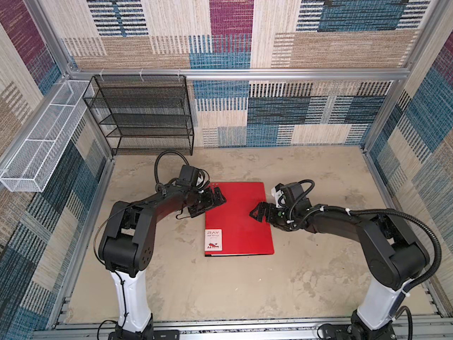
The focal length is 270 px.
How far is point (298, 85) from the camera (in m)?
1.04
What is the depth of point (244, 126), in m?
1.19
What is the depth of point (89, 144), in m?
1.12
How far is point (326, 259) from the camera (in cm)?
90.2
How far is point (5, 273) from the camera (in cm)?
68.8
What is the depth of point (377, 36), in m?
0.89
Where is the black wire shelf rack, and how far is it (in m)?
(137, 115), 1.123 m
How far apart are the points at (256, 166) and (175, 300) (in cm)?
62.5
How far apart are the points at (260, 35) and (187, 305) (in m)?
0.88
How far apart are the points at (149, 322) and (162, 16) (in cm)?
86.3
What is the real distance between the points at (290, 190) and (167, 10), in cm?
65.1
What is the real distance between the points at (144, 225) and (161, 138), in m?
0.74
